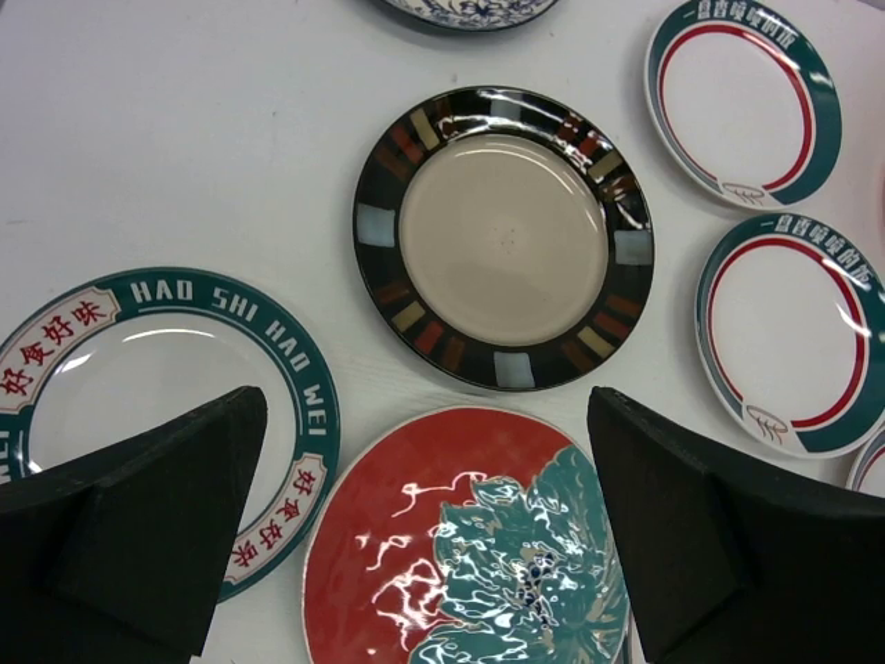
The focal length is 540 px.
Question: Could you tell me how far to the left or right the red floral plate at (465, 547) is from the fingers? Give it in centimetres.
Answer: It's 1.8 cm to the right.

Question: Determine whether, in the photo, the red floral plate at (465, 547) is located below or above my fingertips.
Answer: The red floral plate at (465, 547) appears below the fingertips in the photo.

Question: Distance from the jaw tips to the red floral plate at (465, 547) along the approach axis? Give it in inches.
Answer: Approx. 1.4 in.

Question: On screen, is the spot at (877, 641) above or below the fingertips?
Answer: The spot at (877, 641) appears below the fingertips in the image.

